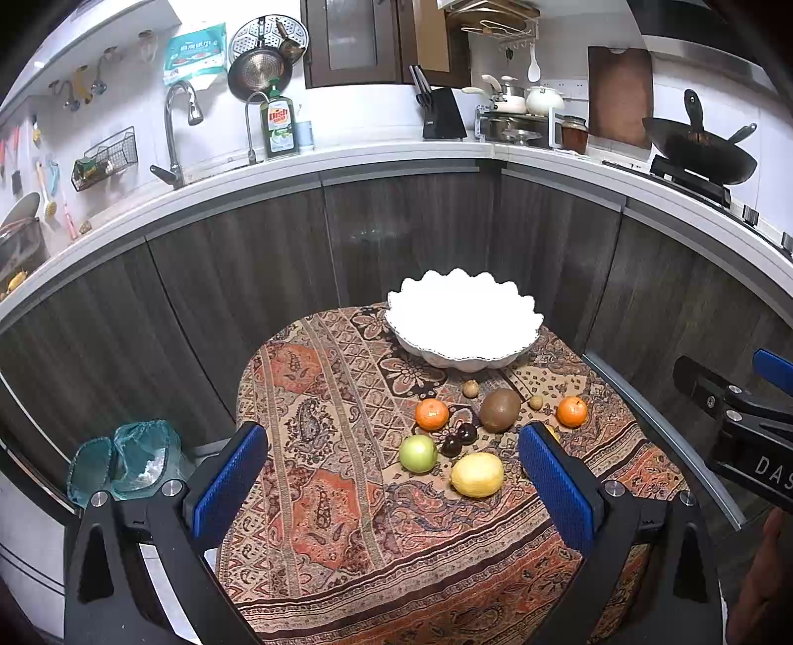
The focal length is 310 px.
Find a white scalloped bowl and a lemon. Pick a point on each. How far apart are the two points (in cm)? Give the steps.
White scalloped bowl: at (455, 330), depth: about 58.0 cm
Lemon: at (477, 476), depth: about 30.7 cm
Difference in the image plane: about 17.1 cm
Depth difference = 58.0 - 30.7 = 27.3 cm
Total distance = sqrt(difference in the image plane^2 + depth difference^2) = sqrt(17.1^2 + 27.3^2) = 32.2 cm
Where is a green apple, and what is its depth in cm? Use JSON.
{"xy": [417, 451], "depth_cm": 34.4}
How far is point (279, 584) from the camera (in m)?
0.238
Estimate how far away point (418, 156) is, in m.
0.582
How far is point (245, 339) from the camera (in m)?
0.690
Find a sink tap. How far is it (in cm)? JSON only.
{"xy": [174, 177], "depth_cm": 68.9}
